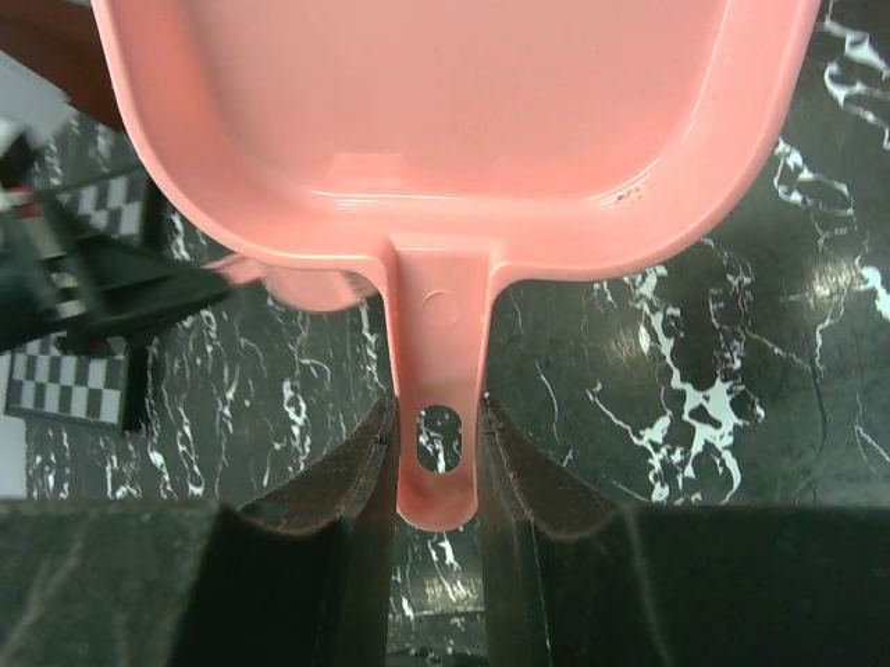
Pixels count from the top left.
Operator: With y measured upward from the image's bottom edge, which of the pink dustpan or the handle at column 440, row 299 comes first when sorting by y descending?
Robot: the pink dustpan
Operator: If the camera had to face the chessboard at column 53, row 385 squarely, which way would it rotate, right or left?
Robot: left
